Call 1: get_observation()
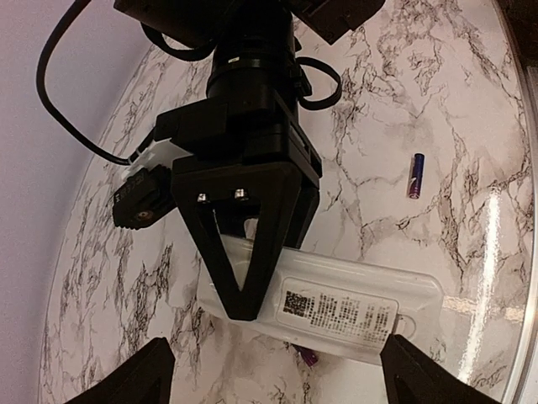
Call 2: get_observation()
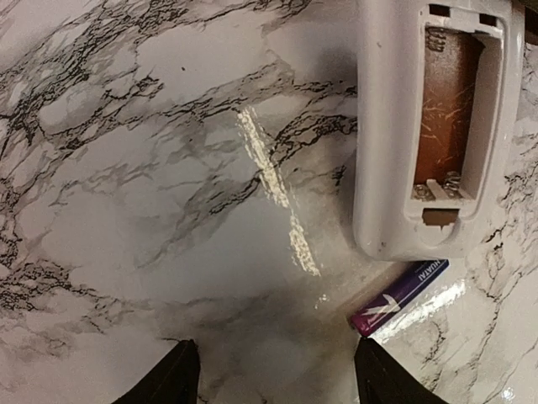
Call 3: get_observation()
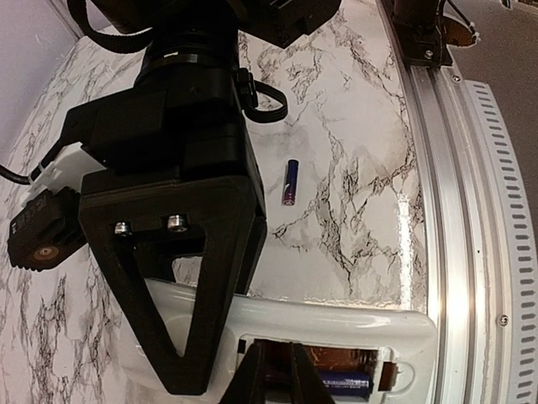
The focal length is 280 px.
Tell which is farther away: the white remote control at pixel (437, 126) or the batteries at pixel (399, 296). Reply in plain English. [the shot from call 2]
Seen from the camera, of the white remote control at pixel (437, 126) and the batteries at pixel (399, 296) the further one is the batteries.
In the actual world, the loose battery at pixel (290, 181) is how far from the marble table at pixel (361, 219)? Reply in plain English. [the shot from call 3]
The straight-line distance between the loose battery at pixel (290, 181) and the marble table at pixel (361, 219) is 7.2 cm.
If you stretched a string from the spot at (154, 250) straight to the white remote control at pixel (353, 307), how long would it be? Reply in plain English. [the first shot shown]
Measured in 3D, the distance from the spot at (154, 250) to the white remote control at pixel (353, 307) is 29.4 cm.
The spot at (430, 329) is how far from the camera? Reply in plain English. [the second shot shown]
As far as I can tell, the spot at (430, 329) is 9.9 cm from the camera.
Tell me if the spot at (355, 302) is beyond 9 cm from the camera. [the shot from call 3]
yep
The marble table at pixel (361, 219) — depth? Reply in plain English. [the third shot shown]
The image puts the marble table at pixel (361, 219) at a depth of 23.9 cm.
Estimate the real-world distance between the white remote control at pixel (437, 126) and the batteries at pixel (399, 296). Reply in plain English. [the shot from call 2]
The batteries at pixel (399, 296) lie at a distance from the white remote control at pixel (437, 126) of about 6.2 cm.
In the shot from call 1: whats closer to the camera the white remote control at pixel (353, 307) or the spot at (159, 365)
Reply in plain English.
Between the spot at (159, 365) and the white remote control at pixel (353, 307), the nearer to the camera turns out to be the spot at (159, 365).
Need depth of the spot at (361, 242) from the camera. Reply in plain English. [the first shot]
The spot at (361, 242) lies at roughly 24.6 cm from the camera.
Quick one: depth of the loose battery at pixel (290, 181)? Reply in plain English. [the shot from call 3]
Measured from the camera, the loose battery at pixel (290, 181) is 25.5 cm away.
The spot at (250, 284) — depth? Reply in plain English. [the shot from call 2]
The scene depth at the spot at (250, 284) is 9.9 cm.
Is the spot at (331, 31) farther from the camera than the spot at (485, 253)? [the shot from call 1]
nope
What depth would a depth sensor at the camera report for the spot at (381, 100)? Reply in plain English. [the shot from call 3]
The spot at (381, 100) lies at roughly 28.4 cm from the camera.
